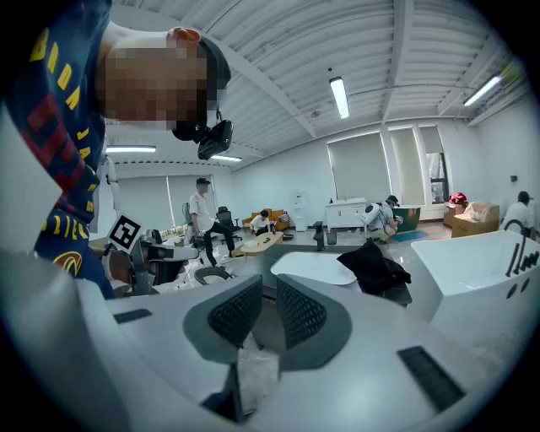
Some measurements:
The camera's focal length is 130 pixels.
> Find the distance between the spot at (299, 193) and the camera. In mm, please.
It's 3865 mm away.
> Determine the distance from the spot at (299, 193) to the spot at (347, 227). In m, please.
I'd say 1.708 m.
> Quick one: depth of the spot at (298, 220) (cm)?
The camera is 393.6 cm from the spot at (298, 220).
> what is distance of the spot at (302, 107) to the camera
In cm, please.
Roughly 212.4 cm from the viewpoint.
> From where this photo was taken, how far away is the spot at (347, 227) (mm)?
It's roughly 2955 mm from the lens.
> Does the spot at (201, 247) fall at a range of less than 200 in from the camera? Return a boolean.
True
